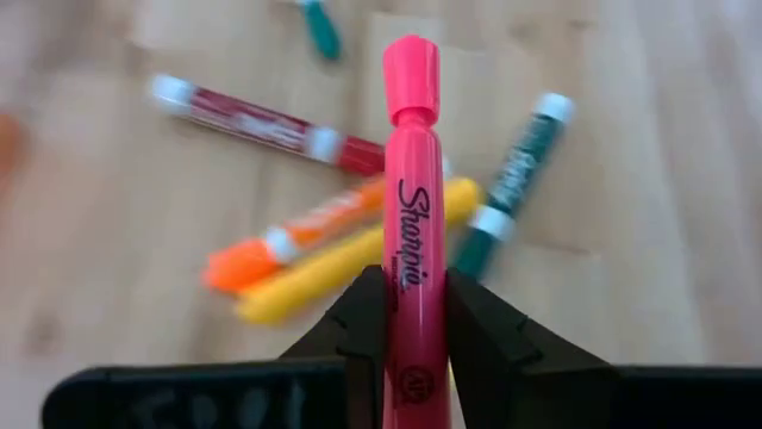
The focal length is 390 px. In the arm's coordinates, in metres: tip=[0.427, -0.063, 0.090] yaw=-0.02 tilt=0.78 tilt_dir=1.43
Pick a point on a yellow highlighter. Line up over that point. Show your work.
Yellow highlighter: pixel (279, 296)
Where the gripper would land: (420, 285)
Offset right in the picture ~ -0.048 m
Offset up in the picture ~ 0.010 m (as if seen from straight overhead; perspective puts the point's pixel below the landing spot)
Picture right, in the arm's axes = (cos(yaw), sin(yaw)) = (cos(-0.02), sin(-0.02)) = (1.000, -0.020)
Picture up, in the arm's axes = (-sin(yaw), cos(yaw)) = (0.020, 1.000)
Move = offset right * picture right + offset up * picture up = -0.048 * (1.000, -0.020) + 0.010 * (0.020, 1.000) = (-0.048, 0.011) m
Target = tip + move = (0.427, -0.063) + (-0.048, 0.011) = (0.379, -0.052) m
Distance to move = sqrt((-0.048)**2 + 0.011**2) = 0.049 m
Lined up already (within 0.02 m)? 0.049 >= 0.02, so no
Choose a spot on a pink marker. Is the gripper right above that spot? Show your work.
Pink marker: pixel (417, 400)
Where the gripper would land: (420, 285)
Offset right in the picture ~ -0.003 m
Offset up in the picture ~ -0.029 m
Picture right, in the arm's axes = (cos(yaw), sin(yaw)) = (cos(-0.02), sin(-0.02)) = (1.000, -0.020)
Picture up, in the arm's axes = (-sin(yaw), cos(yaw)) = (0.020, 1.000)
Move = offset right * picture right + offset up * picture up = -0.003 * (1.000, -0.020) + (-0.029) * (0.020, 1.000) = (-0.004, -0.029) m
Target = tip + move = (0.427, -0.063) + (-0.004, -0.029) = (0.423, -0.092) m
Distance to move = sqrt((-0.004)**2 + (-0.029)**2) = 0.029 m
Lined up (within 0.02 m)? 0.029 >= 0.02, so no
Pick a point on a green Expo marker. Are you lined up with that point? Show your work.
Green Expo marker: pixel (491, 224)
Where the gripper would land: (420, 285)
Offset right in the picture ~ 0.046 m
Offset up in the picture ~ 0.045 m
Picture right, in the arm's axes = (cos(yaw), sin(yaw)) = (cos(-0.02), sin(-0.02)) = (1.000, -0.020)
Picture up, in the arm's axes = (-sin(yaw), cos(yaw)) = (0.020, 1.000)
Move = offset right * picture right + offset up * picture up = 0.046 * (1.000, -0.020) + 0.045 * (0.020, 1.000) = (0.047, 0.044) m
Target = tip + move = (0.427, -0.063) + (0.047, 0.044) = (0.474, -0.019) m
Distance to move = sqrt(0.047**2 + 0.044**2) = 0.064 m
Lined up (within 0.02 m)? 0.064 >= 0.02, so no
